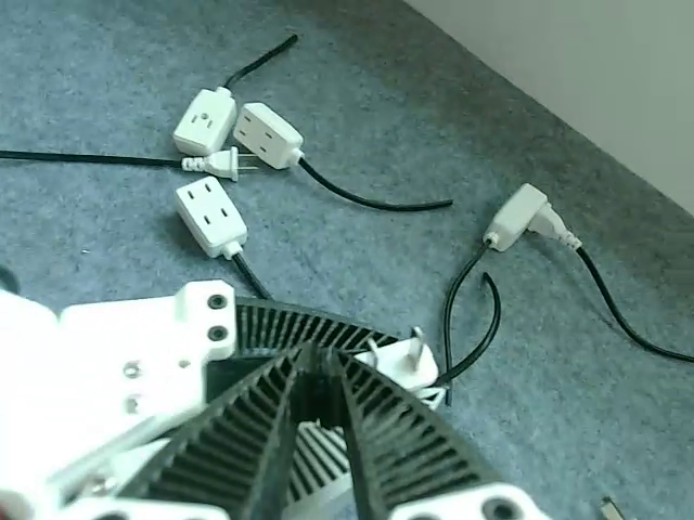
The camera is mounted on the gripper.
In this picture, how far from the camera is the spot at pixel (570, 160)?
a) 97 millimetres
b) 206 millimetres
c) 436 millimetres
Answer: c
What's the depth of the spot at pixel (62, 283) in this frame?
a) 424 millimetres
b) 634 millimetres
c) 283 millimetres
Answer: c
How far from the camera would you say the spot at pixel (591, 401) is?
a) 314 millimetres
b) 973 millimetres
c) 1713 millimetres
d) 552 millimetres
Answer: a
i need the depth for the spot at pixel (117, 194)
a) 319 millimetres
b) 680 millimetres
c) 993 millimetres
d) 466 millimetres
Answer: a
What depth does the camera see the spot at pixel (182, 28) at?
a) 412 millimetres
b) 1273 millimetres
c) 724 millimetres
Answer: a
Tell me the distance from the camera to the spot at pixel (660, 225).
a) 705 millimetres
b) 418 millimetres
Answer: b
How far away from the viewer does the spot at pixel (49, 134) sit?
a) 77 millimetres
b) 699 millimetres
c) 335 millimetres
d) 160 millimetres
Answer: c
How far is the spot at pixel (62, 283) from the spot at pixel (660, 225)?
a) 450 millimetres
b) 273 millimetres
Answer: a
